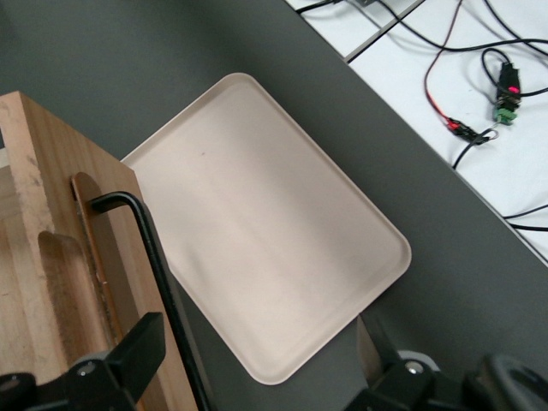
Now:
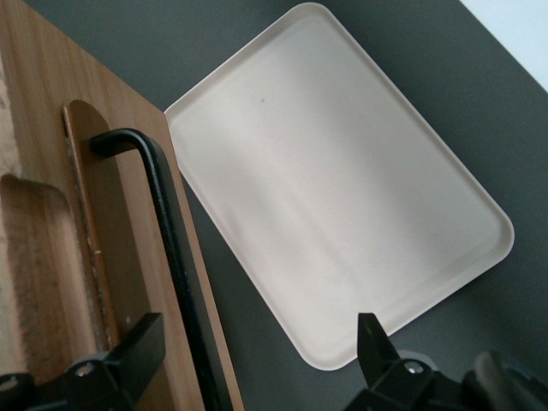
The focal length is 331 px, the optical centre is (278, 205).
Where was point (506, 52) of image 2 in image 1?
[392, 111]
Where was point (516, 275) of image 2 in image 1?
[416, 283]
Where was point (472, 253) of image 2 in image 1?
[382, 269]
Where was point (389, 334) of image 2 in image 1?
[323, 344]
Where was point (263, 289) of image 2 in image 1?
[213, 318]
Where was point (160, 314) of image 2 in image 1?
on the gripper
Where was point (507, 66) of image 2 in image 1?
[393, 121]
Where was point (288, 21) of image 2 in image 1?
[221, 87]
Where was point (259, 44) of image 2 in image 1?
[198, 106]
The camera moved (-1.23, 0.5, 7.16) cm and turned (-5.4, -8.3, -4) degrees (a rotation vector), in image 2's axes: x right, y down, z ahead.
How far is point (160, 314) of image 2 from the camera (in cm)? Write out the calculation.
In image 1: it moves with the camera, so can't triangulate
Estimated depth ~ 13.7 cm
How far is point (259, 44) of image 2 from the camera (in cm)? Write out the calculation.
In image 1: (198, 106)
Lens distortion: small
Corrected for the turn = (198, 106) rotated by (5.4, 8.3, 4) degrees = (254, 70)
Shift in y = 70 - 44 = 26 px
Pixels from centre = 70 - 205 = -135 px
Depth = (focal length * move down - pixels from centre * move ahead) / shift = (331 * 0.5 - (-135) * 7.16) / 26 = (165.5 - (-966.6)) / 26 = 1132.1 / 26 = 43.5 cm
